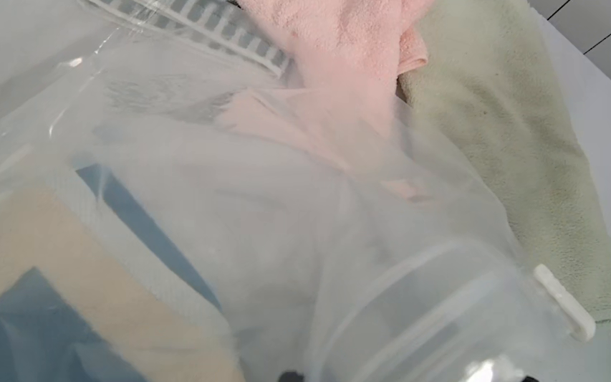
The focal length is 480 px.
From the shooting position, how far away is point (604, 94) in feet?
1.763

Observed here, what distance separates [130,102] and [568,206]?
1.252ft

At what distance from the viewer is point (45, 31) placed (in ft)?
1.151

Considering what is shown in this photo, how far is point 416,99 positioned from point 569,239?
17.0cm

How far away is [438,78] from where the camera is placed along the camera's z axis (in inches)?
17.82

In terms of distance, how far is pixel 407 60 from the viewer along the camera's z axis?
0.435 meters

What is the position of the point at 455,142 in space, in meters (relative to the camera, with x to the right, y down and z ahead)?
(0.133, -0.043, 0.436)

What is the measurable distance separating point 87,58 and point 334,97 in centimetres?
19.6

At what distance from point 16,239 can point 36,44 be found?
0.468ft

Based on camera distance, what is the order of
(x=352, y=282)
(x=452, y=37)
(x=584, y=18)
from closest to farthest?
(x=352, y=282) → (x=452, y=37) → (x=584, y=18)

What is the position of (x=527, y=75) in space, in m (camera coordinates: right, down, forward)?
(0.218, -0.109, 0.478)

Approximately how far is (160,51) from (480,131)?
0.954 feet

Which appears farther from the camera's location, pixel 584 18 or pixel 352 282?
pixel 584 18

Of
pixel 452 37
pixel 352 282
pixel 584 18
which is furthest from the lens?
pixel 584 18

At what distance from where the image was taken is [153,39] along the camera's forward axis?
0.368 m

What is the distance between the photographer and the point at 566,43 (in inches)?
21.36

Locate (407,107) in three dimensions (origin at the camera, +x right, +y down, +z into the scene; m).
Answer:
(0.089, -0.070, 0.422)

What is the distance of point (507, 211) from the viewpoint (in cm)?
43.0

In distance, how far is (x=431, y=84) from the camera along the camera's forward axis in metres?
0.449

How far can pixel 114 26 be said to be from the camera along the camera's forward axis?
0.370 metres

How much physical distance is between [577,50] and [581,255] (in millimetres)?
238
